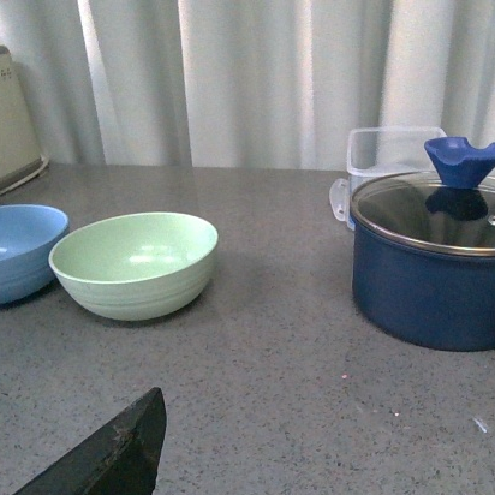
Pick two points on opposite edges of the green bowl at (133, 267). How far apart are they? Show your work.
Real size ≈ 12.5 cm
Edges: (51, 266), (214, 266)
Size in the image = 214 - 51 = 163 px
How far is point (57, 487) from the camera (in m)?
0.07
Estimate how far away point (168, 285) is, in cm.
36.3
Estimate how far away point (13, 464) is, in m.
0.27
